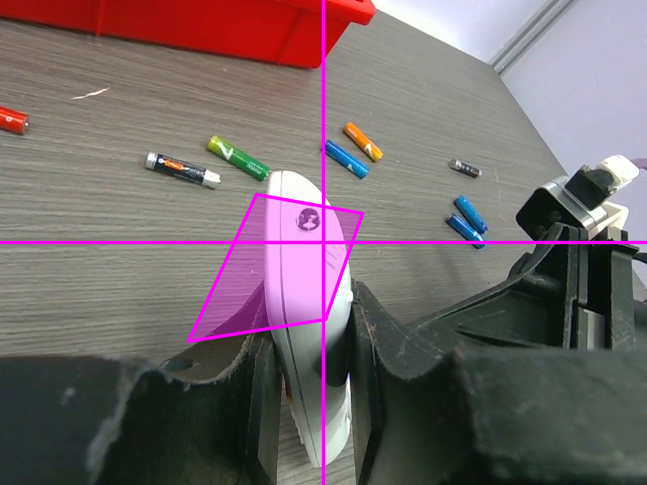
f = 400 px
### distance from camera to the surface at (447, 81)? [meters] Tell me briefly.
Somewhere near 0.582 m.

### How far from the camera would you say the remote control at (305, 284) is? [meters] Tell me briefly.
Looks like 0.085 m.

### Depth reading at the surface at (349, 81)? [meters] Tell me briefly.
Depth: 0.419 m.

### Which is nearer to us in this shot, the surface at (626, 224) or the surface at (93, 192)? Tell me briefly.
The surface at (93, 192), by the look of it.

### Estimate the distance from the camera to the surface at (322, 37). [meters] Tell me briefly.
About 0.346 m from the camera.

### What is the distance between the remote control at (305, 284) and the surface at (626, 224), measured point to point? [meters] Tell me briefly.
About 0.688 m apart.

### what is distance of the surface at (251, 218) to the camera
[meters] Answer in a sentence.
I'd say 0.250 m.

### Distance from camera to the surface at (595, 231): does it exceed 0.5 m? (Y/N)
N

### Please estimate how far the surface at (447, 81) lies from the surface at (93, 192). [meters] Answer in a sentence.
It comes to 0.528 m.

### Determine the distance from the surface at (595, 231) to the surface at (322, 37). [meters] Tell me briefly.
Best guess: 0.264 m.

